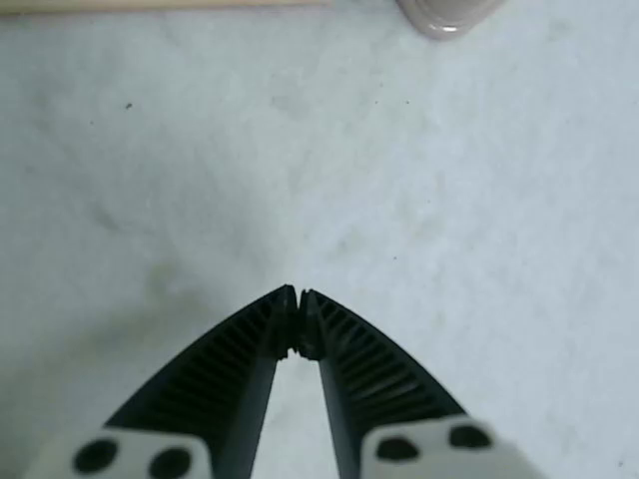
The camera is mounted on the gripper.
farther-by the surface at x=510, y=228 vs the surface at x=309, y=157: 4.0 centimetres
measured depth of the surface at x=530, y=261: 21.6 centimetres
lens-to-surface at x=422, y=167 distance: 19.1 centimetres
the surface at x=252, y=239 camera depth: 16.2 centimetres
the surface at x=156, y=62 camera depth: 15.2 centimetres
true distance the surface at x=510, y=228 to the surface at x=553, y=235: 2.8 centimetres
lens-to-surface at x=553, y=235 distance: 22.2 centimetres
